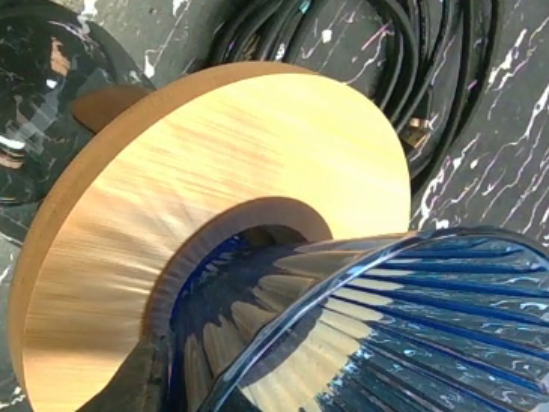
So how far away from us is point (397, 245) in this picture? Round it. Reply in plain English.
The depth is 4 inches.

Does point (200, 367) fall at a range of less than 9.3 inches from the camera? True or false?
true

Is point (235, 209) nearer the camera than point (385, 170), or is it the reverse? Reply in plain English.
Point (235, 209) is closer.

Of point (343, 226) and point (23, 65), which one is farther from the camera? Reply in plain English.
Point (23, 65) is further.

